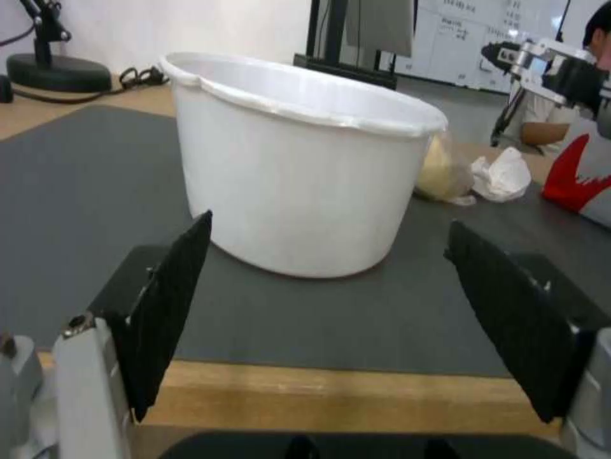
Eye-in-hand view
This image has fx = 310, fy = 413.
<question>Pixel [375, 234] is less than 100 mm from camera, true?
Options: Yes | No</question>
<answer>No</answer>
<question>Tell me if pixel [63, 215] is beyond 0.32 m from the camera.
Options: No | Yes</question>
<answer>No</answer>
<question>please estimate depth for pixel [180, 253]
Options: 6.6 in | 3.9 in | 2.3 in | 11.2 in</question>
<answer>3.9 in</answer>
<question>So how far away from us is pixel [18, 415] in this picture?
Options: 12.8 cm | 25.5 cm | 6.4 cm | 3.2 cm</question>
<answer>6.4 cm</answer>
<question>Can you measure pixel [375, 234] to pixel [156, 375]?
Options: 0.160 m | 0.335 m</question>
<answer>0.160 m</answer>
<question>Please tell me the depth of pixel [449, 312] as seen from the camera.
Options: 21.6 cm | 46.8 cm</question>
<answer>21.6 cm</answer>
